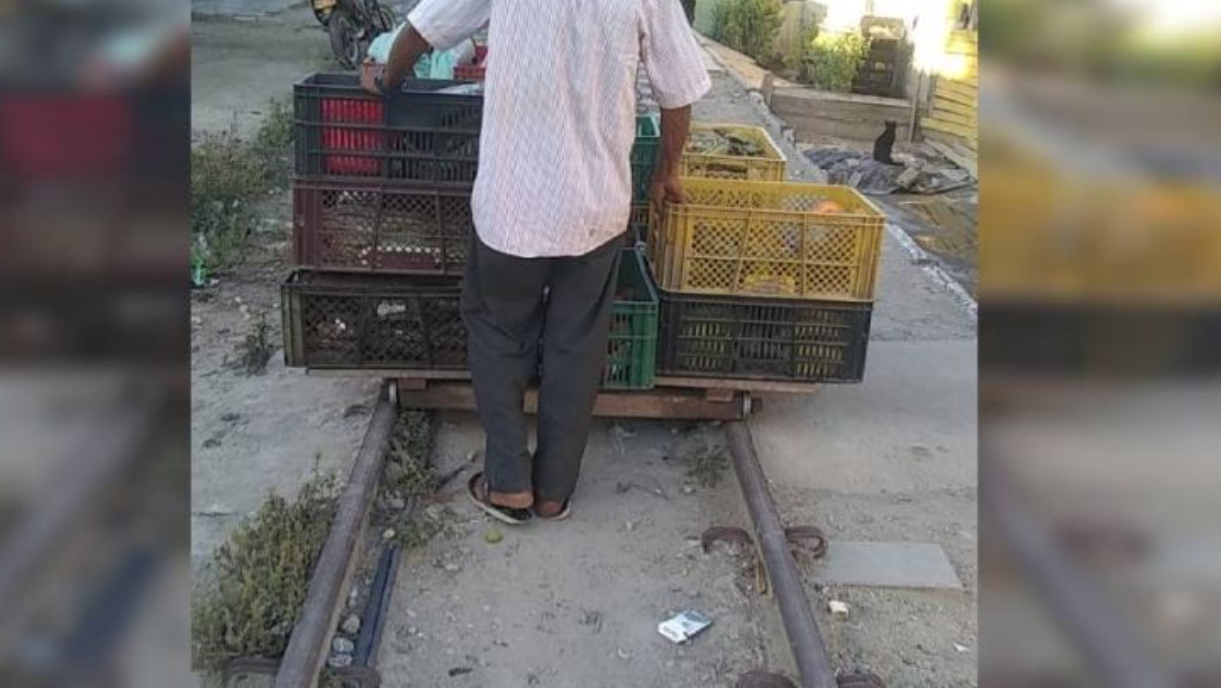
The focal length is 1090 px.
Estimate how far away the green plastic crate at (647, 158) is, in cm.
443.8
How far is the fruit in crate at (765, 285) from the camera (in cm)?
416.4
